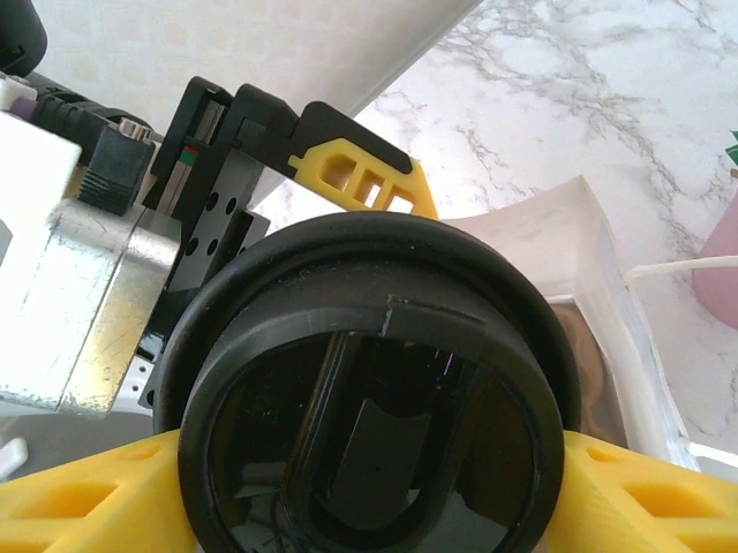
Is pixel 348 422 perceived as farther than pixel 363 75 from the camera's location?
No

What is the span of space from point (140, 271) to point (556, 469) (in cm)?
8.6

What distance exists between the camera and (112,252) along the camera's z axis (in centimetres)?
8.7

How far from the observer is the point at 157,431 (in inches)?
3.74

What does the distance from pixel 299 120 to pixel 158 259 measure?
7.3 centimetres

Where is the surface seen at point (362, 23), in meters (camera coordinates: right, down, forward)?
(-0.010, -0.371, 0.654)

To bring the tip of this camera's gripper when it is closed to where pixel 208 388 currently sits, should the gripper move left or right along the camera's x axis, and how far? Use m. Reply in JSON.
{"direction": "left", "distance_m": 0.028}

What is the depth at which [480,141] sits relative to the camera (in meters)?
0.586

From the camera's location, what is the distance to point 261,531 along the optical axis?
0.271 ft

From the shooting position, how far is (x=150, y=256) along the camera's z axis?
8.9cm

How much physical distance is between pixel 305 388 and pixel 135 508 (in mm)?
30

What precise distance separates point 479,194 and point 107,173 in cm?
51.7

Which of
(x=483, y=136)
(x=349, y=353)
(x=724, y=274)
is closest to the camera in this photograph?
(x=349, y=353)

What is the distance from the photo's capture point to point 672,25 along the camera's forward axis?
540 mm

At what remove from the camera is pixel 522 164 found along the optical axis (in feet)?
1.812

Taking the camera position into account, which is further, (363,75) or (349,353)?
(363,75)

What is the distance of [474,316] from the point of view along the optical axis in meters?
0.073

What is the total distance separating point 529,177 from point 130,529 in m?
0.551

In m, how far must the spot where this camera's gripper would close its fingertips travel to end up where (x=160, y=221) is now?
0.065

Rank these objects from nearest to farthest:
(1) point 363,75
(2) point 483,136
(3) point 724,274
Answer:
1. (3) point 724,274
2. (2) point 483,136
3. (1) point 363,75

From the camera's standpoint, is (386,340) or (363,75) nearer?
(386,340)

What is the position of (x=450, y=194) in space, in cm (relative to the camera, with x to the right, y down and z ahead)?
(10.3, -10.9, 57.6)

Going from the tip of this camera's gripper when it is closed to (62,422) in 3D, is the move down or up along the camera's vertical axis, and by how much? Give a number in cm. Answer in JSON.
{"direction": "down", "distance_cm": 13.4}

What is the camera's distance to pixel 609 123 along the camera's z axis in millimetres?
527

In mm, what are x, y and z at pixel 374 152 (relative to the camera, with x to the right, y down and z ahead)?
(2, -41, 148)

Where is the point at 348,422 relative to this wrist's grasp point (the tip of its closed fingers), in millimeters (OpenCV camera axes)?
(-4, -11, -15)

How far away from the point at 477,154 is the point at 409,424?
1.810ft
